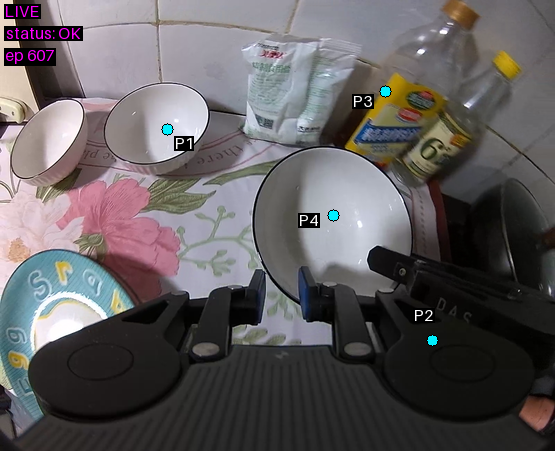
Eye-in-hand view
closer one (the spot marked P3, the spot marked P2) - The spot marked P2.
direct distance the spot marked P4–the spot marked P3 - 141 mm.
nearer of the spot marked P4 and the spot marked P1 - The spot marked P4.
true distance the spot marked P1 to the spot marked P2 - 325 mm.
